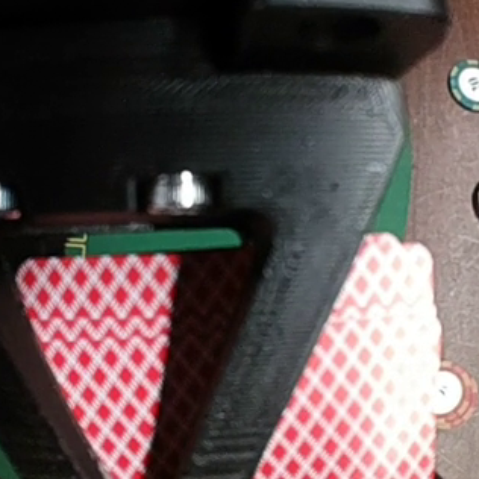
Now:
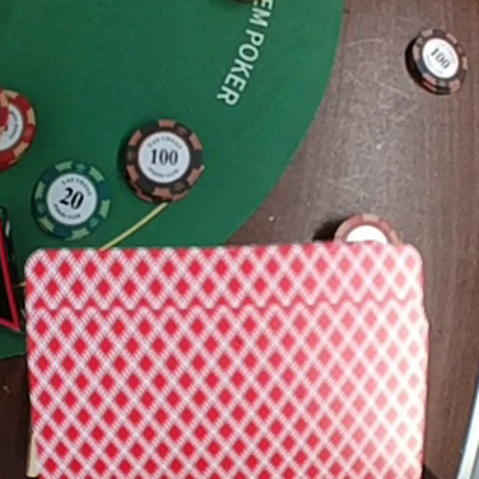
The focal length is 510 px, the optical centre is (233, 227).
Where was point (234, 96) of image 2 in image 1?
hidden
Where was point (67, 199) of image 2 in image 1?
hidden
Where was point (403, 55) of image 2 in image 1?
[470, 201]
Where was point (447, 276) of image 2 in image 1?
out of view
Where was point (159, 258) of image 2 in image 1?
moved
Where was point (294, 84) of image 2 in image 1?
hidden
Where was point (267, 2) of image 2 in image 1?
hidden
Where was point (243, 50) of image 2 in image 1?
hidden
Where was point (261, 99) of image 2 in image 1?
hidden
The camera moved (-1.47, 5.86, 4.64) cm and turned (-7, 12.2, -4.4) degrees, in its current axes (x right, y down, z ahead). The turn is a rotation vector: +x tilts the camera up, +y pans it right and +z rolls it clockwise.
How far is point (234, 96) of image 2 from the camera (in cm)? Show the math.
In image 1: hidden, so can't triangulate
Estimated depth ≈ 27.4 cm
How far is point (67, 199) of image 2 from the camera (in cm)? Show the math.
In image 1: hidden, so can't triangulate
Estimated depth ≈ 25.4 cm
